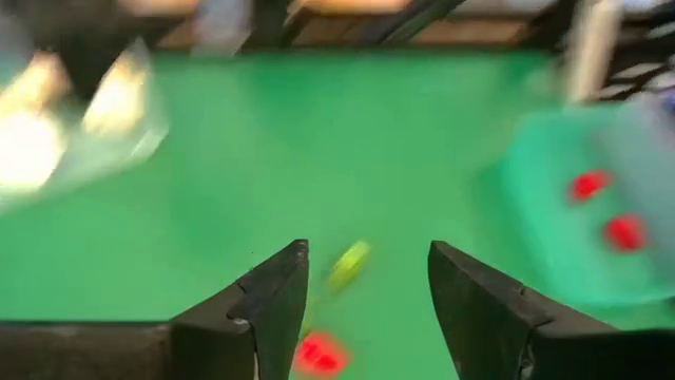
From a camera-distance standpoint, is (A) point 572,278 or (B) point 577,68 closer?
(A) point 572,278

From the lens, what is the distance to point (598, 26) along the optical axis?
38.6cm

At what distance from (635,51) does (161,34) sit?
0.617 metres

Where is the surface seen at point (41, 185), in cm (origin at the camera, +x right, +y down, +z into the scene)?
(-27.2, -0.8, 30.7)

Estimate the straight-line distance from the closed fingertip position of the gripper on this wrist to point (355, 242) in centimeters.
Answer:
21.4

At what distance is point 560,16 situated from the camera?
41.9cm

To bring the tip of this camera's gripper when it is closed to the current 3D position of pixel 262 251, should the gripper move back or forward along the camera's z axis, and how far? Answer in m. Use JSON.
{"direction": "forward", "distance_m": 0.198}

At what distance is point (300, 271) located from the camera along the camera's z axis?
0.084m

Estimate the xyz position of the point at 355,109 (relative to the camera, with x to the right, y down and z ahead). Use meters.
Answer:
(0.018, -0.095, 0.386)

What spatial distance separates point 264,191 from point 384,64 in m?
0.220

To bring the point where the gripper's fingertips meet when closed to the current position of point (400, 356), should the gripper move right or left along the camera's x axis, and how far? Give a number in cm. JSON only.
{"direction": "right", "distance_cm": 4.0}

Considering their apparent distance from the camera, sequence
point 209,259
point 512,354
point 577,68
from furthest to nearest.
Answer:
point 577,68, point 209,259, point 512,354

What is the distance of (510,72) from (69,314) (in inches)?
20.95

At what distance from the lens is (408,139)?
377 mm

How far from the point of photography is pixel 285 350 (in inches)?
2.93

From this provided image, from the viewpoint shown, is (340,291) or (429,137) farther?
(429,137)

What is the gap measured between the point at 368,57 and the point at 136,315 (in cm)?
36.4

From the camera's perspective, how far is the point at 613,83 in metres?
0.492

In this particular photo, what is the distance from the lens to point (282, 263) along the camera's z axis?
84 millimetres

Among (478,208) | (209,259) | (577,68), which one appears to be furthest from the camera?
(577,68)

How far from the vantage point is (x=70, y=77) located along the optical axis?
0.288m

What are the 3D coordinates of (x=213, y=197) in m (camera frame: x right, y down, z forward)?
(-0.121, 0.004, 0.324)

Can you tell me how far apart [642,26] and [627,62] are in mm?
47

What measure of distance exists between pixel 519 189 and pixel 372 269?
0.611 ft

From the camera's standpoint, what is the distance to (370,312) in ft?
0.974

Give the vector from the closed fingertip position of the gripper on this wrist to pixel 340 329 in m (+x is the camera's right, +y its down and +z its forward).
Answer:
(-0.010, 0.096, 0.179)
